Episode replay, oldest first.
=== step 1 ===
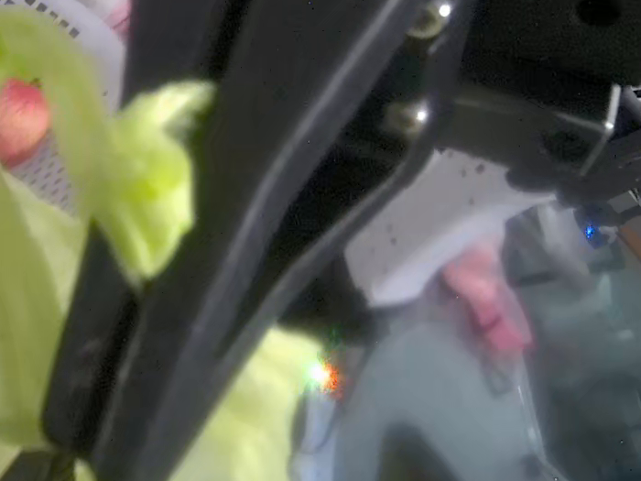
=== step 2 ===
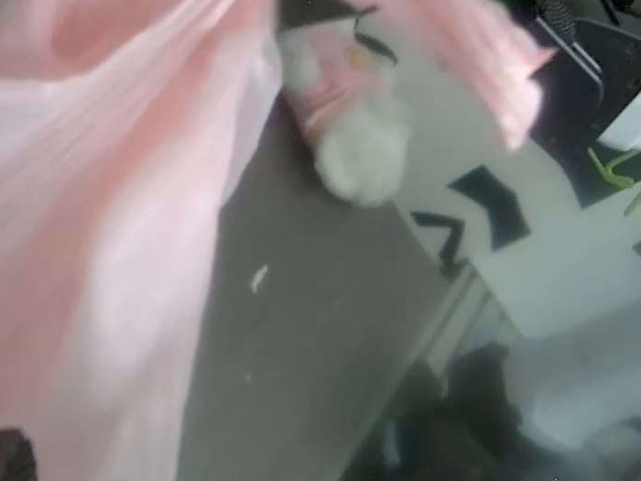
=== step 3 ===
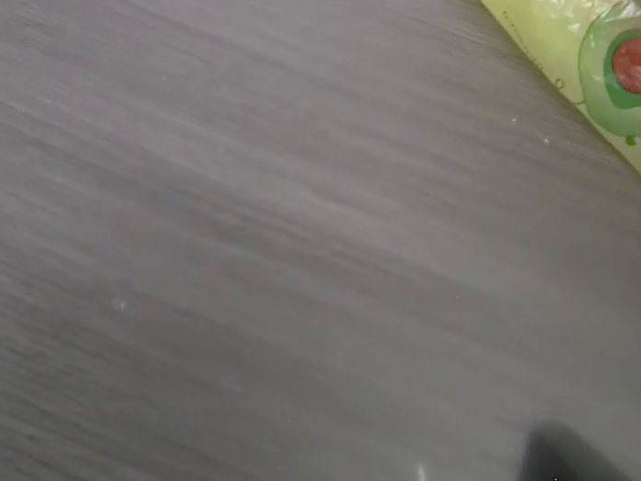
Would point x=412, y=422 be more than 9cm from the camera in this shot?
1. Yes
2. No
1
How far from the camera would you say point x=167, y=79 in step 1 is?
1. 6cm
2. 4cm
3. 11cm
1
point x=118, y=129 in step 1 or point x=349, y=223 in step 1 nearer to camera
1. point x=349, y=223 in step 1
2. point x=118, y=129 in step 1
2
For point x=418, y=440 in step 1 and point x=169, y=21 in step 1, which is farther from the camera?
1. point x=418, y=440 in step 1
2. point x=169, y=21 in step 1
1
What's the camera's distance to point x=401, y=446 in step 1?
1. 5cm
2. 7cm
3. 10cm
3
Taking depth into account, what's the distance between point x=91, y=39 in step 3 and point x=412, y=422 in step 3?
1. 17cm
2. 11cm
1
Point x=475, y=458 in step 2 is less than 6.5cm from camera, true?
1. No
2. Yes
1
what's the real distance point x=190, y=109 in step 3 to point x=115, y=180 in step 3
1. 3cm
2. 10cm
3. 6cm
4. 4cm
4
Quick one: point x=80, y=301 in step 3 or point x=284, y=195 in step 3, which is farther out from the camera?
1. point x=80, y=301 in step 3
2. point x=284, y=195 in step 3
2
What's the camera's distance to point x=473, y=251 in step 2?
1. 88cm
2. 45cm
1
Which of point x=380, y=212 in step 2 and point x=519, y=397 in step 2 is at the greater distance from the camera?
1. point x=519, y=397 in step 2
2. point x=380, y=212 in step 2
2
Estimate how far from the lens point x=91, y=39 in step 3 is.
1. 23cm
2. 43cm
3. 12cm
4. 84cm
1
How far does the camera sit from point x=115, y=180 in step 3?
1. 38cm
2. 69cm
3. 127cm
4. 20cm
4
